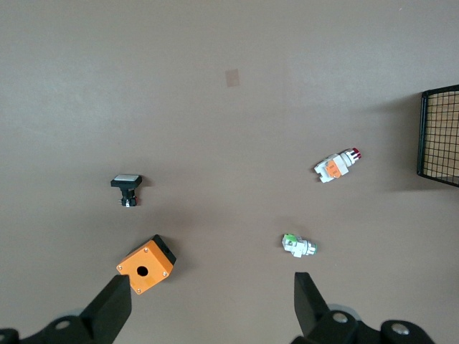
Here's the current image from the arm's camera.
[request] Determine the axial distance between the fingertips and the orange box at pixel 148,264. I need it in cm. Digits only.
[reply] 33.9
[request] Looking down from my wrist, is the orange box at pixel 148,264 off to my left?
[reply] yes
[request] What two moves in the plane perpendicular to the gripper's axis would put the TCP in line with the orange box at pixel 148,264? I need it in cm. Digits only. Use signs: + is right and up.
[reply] [-14.4, -13.4]
